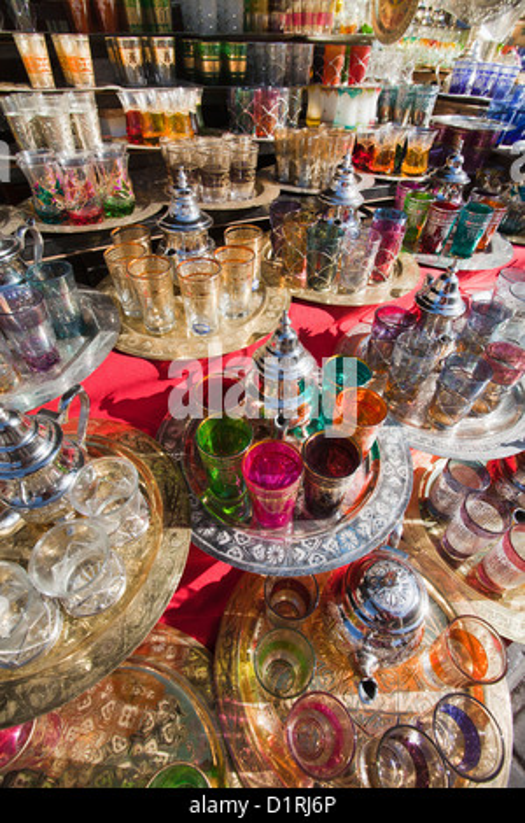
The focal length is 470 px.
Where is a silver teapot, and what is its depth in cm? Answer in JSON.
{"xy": [377, 613], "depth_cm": 48.8}
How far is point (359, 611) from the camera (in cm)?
49.2
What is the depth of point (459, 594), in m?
0.58
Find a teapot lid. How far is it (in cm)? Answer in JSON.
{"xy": [387, 592], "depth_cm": 49.9}
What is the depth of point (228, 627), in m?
0.54
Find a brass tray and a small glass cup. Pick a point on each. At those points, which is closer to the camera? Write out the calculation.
Brass tray: pixel (333, 675), depth ≈ 50.6 cm
Small glass cup: pixel (77, 568), depth ≈ 44.5 cm
Compare the depths: 44.5 < 50.6
Closer: small glass cup
